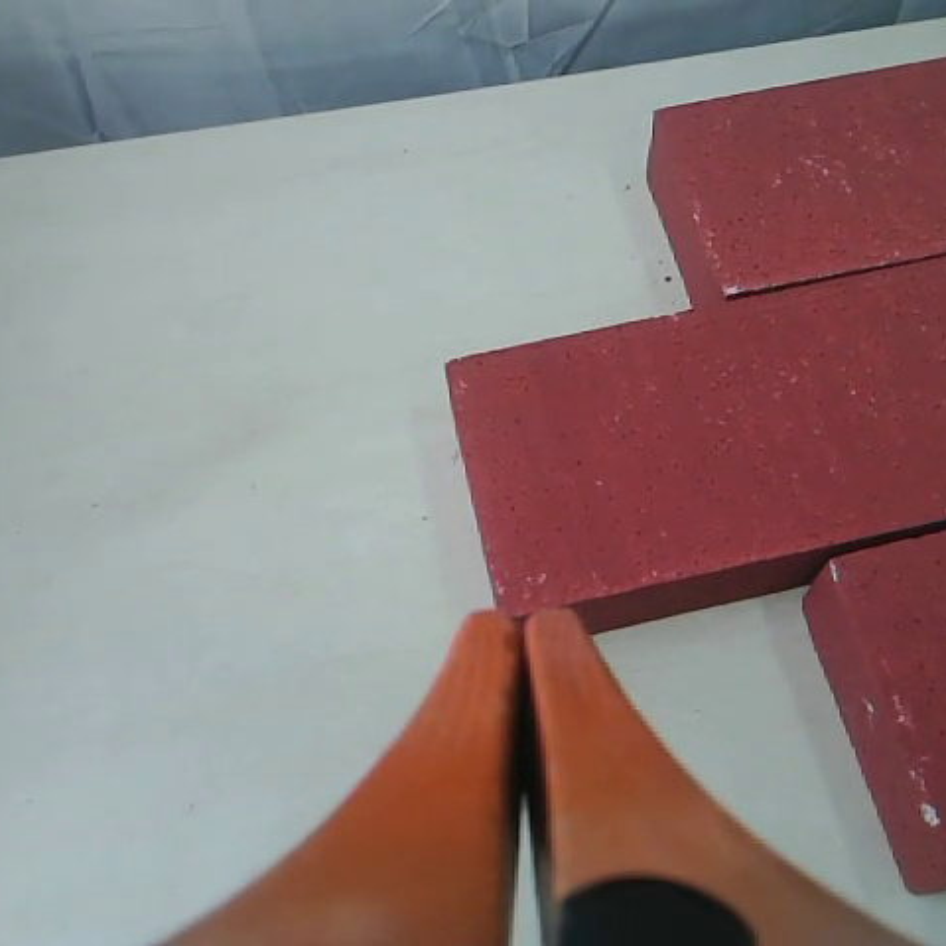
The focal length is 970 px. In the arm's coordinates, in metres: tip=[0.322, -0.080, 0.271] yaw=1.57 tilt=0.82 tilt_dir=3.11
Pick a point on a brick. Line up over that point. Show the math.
Brick: at (669, 464)
Going straight down, the gripper lands at: (493, 839)
Offset right in the picture ~ 0.070 m
Offset up in the picture ~ 0.137 m
Picture right, in the arm's axes = (cos(yaw), sin(yaw)) = (cos(1.57), sin(1.57)) = (0.001, 1.000)
Picture up, in the arm's axes = (-sin(yaw), cos(yaw)) = (-1.000, 0.001)
Move = offset right * picture right + offset up * picture up = 0.070 * (0.001, 1.000) + 0.137 * (-1.000, 0.001) = (-0.137, 0.070) m
New position = tip + move = (0.322, -0.080) + (-0.137, 0.070) = (0.185, -0.010) m
Distance to move = sqrt((-0.137)**2 + 0.070**2) = 0.154 m
Lined up before the move (within 0.02 m)? 0.154 >= 0.02, so no
